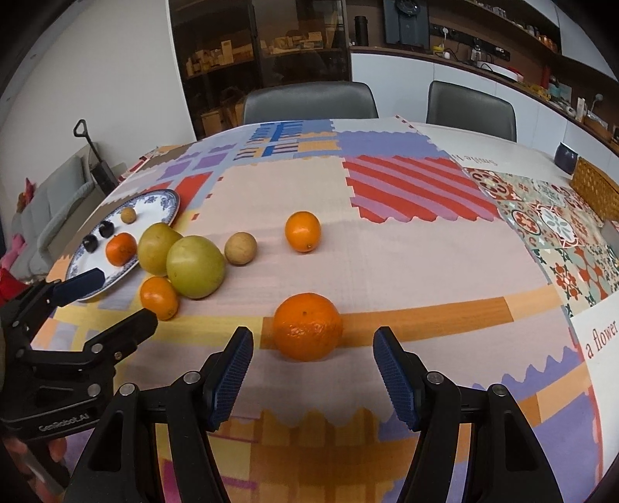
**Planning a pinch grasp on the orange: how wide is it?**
approx. 4.0 cm

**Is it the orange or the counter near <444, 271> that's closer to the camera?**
the orange

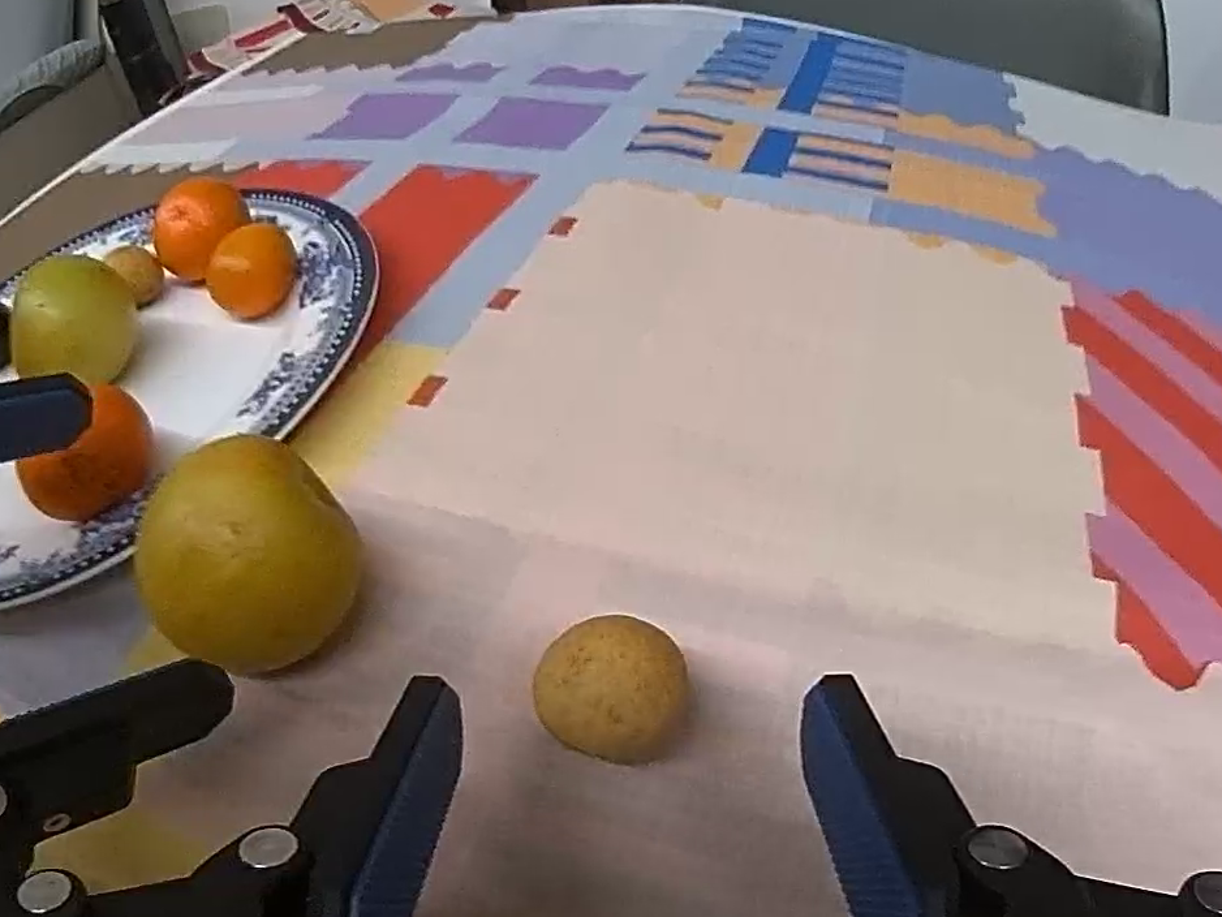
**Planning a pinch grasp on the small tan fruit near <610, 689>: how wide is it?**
approx. 2.9 cm

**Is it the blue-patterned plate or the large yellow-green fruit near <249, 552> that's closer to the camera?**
the large yellow-green fruit

